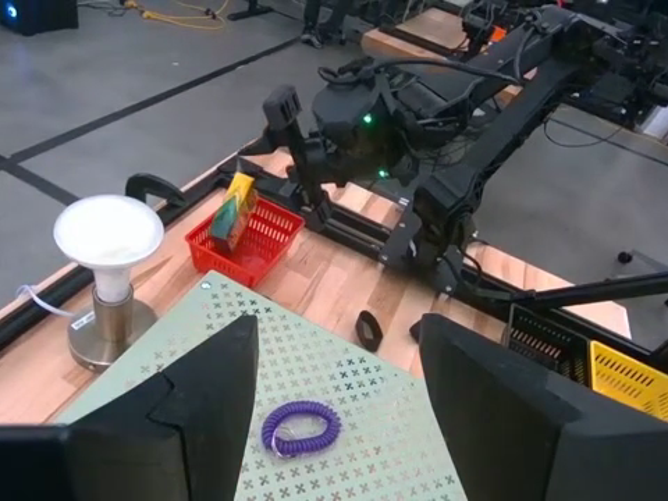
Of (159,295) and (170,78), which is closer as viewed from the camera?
(159,295)

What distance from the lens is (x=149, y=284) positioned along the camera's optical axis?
0.571 meters

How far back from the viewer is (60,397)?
43.2 cm

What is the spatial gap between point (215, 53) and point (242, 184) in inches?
132.80

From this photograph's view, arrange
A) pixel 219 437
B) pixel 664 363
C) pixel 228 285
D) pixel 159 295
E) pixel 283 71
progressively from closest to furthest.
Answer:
pixel 219 437
pixel 228 285
pixel 159 295
pixel 664 363
pixel 283 71

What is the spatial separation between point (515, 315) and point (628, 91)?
5.281 feet

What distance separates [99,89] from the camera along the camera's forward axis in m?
2.635

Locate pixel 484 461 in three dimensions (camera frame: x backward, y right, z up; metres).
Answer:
(-0.078, 0.026, -0.036)

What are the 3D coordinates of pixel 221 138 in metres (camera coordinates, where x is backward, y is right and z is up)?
(-2.577, -0.652, 0.648)

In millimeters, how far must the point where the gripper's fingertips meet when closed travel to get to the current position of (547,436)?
54

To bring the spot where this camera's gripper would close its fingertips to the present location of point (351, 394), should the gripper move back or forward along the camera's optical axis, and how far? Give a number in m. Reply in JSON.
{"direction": "forward", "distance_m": 0.262}

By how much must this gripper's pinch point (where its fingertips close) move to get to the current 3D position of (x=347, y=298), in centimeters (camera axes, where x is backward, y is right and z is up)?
(-54.5, 1.5, -4.9)

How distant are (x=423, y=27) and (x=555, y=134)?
227.9 centimetres

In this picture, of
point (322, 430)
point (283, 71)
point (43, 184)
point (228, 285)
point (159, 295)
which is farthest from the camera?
point (283, 71)

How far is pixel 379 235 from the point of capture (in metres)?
0.768

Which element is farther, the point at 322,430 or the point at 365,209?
the point at 365,209

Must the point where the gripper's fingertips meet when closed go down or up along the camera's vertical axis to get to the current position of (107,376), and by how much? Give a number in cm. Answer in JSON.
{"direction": "down", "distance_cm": 7.4}

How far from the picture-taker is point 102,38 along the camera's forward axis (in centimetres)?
322.6

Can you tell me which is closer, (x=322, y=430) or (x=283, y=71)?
(x=322, y=430)

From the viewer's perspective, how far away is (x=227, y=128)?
8.797ft

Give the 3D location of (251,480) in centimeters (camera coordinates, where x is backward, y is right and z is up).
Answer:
(-29.8, -5.6, -15.6)

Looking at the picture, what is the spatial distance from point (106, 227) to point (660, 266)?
10.199ft

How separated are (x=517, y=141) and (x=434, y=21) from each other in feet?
6.109

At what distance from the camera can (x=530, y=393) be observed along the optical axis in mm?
68

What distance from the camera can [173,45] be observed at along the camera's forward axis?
3449 mm

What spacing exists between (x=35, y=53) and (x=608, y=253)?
374.3 centimetres

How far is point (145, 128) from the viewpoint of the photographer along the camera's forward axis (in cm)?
244.2
